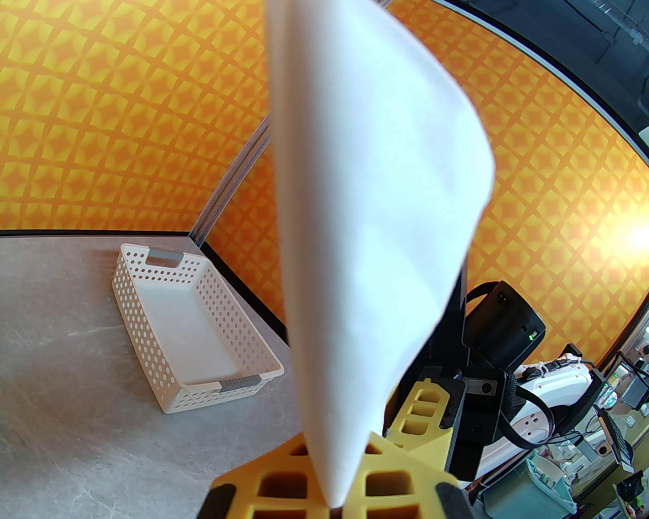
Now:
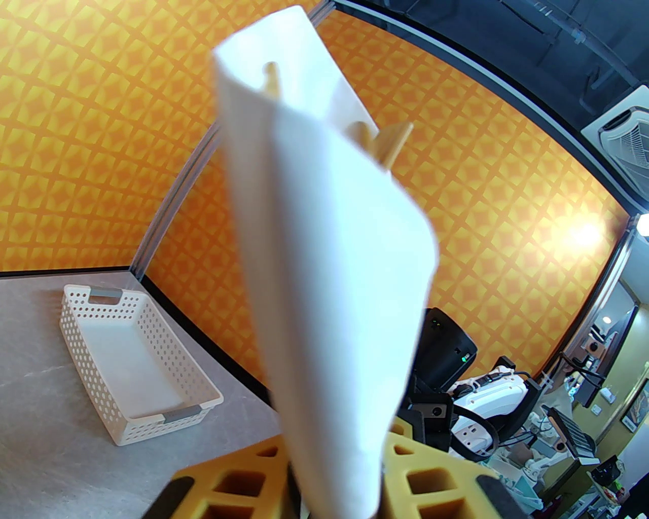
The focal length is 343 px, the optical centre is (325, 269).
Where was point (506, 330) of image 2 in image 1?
[568, 323]
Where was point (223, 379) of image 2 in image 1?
[281, 352]
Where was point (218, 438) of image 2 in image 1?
[272, 411]
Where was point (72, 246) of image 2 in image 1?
[130, 207]
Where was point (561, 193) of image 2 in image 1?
[626, 190]
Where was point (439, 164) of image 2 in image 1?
[513, 149]
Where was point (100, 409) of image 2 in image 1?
[150, 374]
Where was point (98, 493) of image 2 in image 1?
[137, 462]
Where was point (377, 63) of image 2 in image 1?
[451, 44]
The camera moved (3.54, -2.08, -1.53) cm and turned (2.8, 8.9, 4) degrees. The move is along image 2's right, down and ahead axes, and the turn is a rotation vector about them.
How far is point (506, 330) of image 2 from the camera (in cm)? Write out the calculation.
In image 1: (568, 323)
Lens distortion: too large to triangulate
Estimated depth ≈ 67.5 cm
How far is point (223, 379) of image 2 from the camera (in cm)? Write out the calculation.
In image 1: (281, 352)
Lens distortion: too large to triangulate
Estimated depth ≈ 70.6 cm
